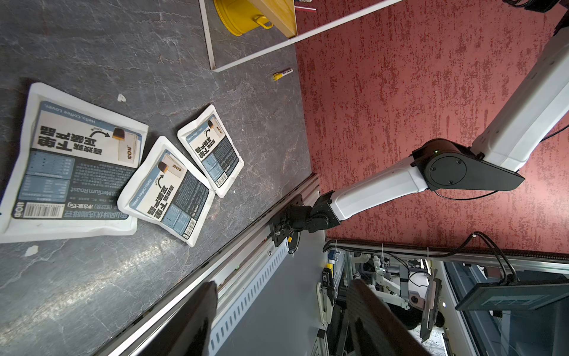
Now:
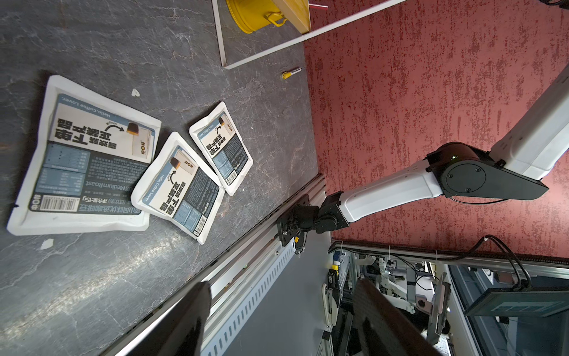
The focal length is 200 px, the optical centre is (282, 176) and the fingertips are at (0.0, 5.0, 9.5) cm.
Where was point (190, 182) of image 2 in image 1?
[178, 185]
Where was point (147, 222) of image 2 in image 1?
[135, 226]
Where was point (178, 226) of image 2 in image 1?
[166, 230]
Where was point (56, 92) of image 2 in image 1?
[39, 100]
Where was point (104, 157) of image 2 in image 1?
[89, 163]
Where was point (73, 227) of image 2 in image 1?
[58, 234]
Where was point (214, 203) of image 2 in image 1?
[204, 206]
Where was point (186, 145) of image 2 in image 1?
[174, 149]
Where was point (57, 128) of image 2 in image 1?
[40, 135]
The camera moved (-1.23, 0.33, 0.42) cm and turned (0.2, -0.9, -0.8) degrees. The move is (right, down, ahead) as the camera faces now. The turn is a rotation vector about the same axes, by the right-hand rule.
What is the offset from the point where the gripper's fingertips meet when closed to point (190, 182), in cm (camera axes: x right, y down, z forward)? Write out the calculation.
Match in image 1: (178, 185)
Lens distortion: small
Without the rotation = (178, 185) rotated by (-0.2, 0.9, 0.8) degrees = (182, 184)
Parallax in x = 182 − 190 = -8 px, too small to triangulate
Estimated depth ≈ 26.8 cm
Right of the camera = (x − centre x) × depth ÷ focal length = (190 − 282) × 26.8 ÷ 200 = -12.3 cm
Down from the camera = (y − centre y) × depth ÷ focal length = (182 − 176) × 26.8 ÷ 200 = 0.8 cm
Offset = (right, down, depth) − fingertips = (-12.3, 0.8, 26.8) − (0.0, 5.0, 9.5) = (-12.3, -4.2, 17.3) cm
Between the fingers? no
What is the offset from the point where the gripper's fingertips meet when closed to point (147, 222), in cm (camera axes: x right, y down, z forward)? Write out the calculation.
Match in image 1: (135, 226)
Lens distortion: small
Without the rotation = (135, 226) rotated by (-0.2, 0.9, 0.8) degrees = (139, 224)
Parallax in x = 139 − 147 = -8 px, too small to triangulate
Estimated depth ≈ 22.8 cm
Right of the camera ≈ -15.4 cm
Down from the camera ≈ 4.9 cm
Offset = (right, down, depth) − fingertips = (-15.4, 4.9, 22.8) − (0.0, 5.0, 9.5) = (-15.4, -0.1, 13.3) cm
Between the fingers? no
